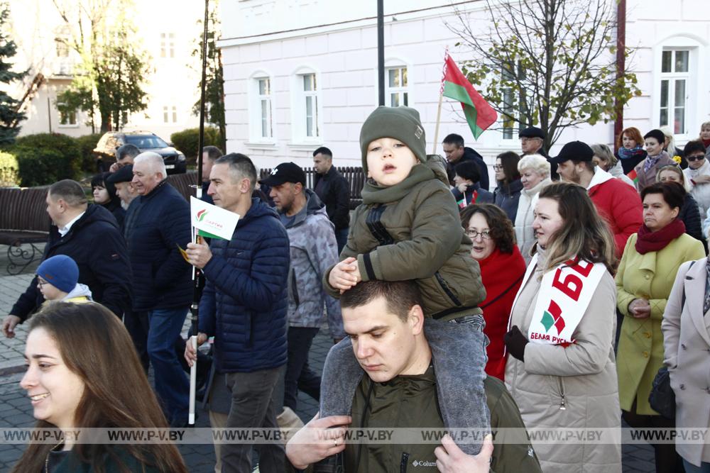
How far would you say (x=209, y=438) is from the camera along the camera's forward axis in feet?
21.7

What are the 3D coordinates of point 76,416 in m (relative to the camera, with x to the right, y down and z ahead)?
(-0.95, 0.61, 2.79)

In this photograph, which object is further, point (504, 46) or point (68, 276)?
point (504, 46)

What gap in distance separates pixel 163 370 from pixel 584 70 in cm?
828

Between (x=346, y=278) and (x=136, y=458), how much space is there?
94cm

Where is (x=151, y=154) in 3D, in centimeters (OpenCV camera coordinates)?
(-177, -72, 713)

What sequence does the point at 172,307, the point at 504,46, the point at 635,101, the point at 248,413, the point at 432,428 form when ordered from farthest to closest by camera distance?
the point at 635,101 > the point at 504,46 > the point at 172,307 > the point at 248,413 > the point at 432,428

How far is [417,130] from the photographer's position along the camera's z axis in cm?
337

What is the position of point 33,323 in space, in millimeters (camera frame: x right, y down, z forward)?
(-1155, 313, 2943)

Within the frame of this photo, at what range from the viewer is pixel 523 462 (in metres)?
2.71

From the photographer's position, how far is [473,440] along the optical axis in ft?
8.63

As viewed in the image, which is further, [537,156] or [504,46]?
[504,46]

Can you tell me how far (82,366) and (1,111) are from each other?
2742 cm

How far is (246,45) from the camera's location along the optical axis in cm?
2653

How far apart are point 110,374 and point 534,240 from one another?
17.7 ft

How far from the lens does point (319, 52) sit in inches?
925

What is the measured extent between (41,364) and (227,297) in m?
2.40

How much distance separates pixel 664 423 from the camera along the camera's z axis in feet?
17.3

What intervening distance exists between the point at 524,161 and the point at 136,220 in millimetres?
3605

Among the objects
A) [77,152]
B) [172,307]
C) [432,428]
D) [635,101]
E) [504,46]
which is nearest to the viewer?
[432,428]

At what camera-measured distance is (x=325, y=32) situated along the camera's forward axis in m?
23.1

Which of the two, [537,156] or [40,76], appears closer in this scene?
[537,156]

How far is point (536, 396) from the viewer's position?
426cm
